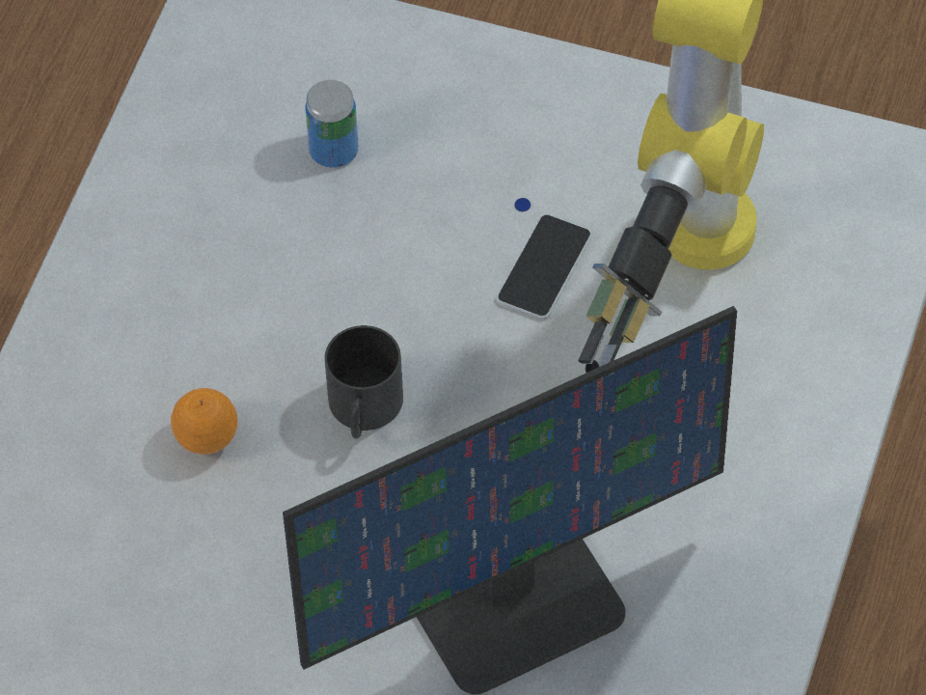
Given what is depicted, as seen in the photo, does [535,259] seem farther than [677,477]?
Yes

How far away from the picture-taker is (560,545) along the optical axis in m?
4.041

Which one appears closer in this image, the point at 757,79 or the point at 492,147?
the point at 492,147

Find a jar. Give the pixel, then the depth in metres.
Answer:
(332, 124), 4.386 metres

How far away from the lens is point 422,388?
4279 millimetres

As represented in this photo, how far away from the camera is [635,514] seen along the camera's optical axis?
4.071 metres

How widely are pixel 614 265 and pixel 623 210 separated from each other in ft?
1.578

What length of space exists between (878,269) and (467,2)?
140.1cm

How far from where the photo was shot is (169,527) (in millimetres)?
4177

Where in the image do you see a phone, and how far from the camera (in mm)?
(544, 266), 4365 mm

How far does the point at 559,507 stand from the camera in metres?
3.966

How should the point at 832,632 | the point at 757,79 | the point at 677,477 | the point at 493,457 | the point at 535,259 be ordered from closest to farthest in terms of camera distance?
the point at 493,457, the point at 677,477, the point at 535,259, the point at 832,632, the point at 757,79

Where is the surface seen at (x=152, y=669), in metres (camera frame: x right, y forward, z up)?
(-0.359, 4.073, -0.373)

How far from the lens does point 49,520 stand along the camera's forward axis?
164.78 inches

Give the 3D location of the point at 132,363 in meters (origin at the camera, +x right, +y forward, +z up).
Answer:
(-0.405, 4.306, -0.020)

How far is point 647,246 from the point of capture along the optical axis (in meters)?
3.958

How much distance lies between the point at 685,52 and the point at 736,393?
508 millimetres

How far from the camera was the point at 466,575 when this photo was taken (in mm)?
3983

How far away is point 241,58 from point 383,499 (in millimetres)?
991
